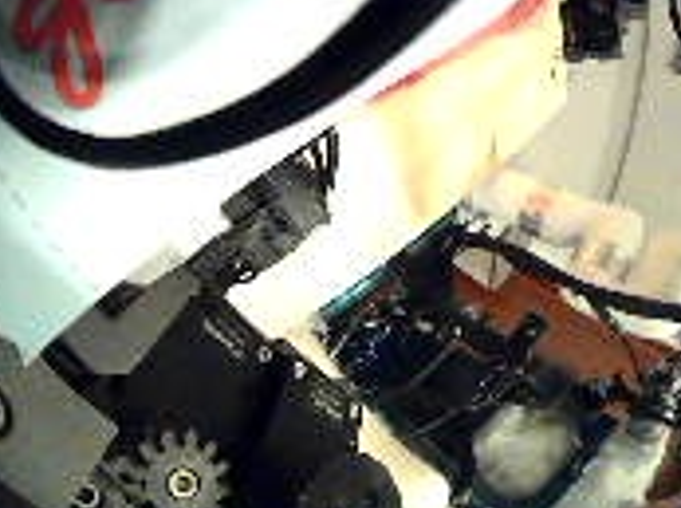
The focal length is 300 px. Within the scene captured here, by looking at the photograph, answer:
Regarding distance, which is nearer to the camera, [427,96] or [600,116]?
[427,96]

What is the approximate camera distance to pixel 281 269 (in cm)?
33.4

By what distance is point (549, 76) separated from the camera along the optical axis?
445mm

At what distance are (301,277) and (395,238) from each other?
141 millimetres

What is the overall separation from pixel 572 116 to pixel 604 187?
0.367 meters

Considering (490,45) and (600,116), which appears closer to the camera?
(490,45)

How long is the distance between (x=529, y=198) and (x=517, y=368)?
266mm

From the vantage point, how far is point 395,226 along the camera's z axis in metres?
0.401

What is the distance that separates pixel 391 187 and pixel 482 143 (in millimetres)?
191

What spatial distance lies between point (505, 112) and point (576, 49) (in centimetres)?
23.6

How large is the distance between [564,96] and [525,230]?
0.391 metres

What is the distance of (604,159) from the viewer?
3.062ft

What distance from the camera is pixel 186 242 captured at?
0.253 meters

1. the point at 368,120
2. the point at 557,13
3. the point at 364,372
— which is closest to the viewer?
the point at 368,120

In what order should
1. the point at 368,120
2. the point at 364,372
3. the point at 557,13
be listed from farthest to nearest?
the point at 364,372 > the point at 557,13 > the point at 368,120

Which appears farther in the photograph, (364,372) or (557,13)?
(364,372)

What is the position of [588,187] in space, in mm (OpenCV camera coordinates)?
(1113, -193, 1087)

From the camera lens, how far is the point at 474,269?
59.16 inches

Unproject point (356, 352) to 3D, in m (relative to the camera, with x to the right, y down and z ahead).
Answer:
(0.037, 0.248, 0.777)

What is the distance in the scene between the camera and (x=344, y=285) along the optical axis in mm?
414

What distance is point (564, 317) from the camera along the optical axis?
1.412 metres

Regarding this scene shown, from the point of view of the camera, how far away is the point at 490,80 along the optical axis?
345mm

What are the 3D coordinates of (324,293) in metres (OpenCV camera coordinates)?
(-0.020, 0.051, 0.400)
